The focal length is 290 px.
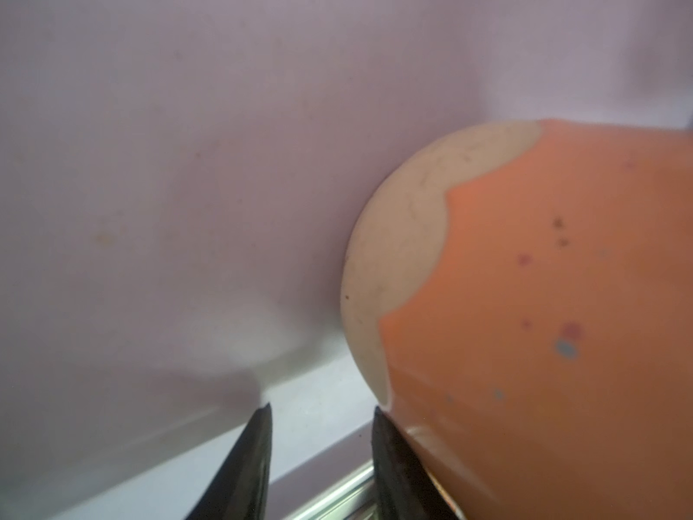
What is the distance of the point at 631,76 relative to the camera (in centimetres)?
14.2

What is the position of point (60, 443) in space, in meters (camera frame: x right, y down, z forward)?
(-0.069, 0.041, 0.065)

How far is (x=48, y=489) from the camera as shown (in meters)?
0.068

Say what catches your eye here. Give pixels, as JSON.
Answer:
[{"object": "peach mug", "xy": [585, 292]}]

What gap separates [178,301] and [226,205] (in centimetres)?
2.5

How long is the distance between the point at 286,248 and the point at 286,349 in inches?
1.36

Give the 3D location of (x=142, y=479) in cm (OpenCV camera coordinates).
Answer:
(-6.1, 6.1, 8.3)

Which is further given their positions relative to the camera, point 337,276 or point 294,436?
point 294,436

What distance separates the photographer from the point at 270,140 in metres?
0.064

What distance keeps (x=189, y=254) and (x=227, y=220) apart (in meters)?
0.011

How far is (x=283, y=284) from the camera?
8.3 cm

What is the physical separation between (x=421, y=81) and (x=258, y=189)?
5.2 centimetres

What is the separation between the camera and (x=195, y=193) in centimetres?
6.0

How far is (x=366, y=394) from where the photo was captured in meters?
0.134

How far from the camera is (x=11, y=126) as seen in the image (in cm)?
4.1

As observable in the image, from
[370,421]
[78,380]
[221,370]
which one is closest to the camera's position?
[78,380]

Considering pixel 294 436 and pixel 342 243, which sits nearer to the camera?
pixel 342 243

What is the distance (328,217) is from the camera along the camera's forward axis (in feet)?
0.270
